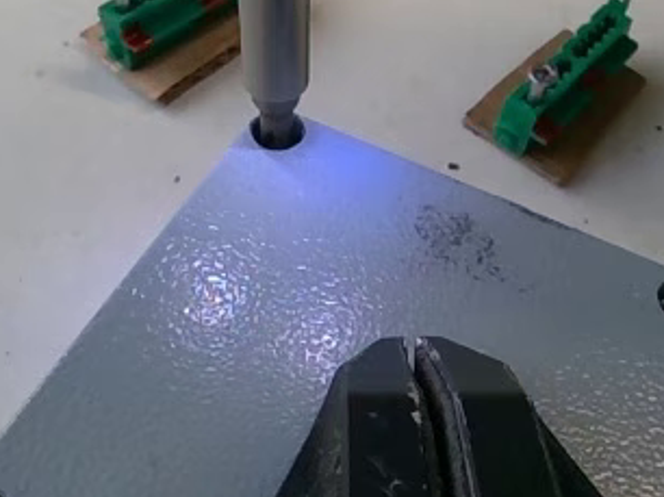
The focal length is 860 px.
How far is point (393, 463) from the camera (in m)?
0.071
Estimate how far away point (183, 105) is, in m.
0.204
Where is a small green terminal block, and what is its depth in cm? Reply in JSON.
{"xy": [552, 98], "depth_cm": 19.0}
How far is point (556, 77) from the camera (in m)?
0.185
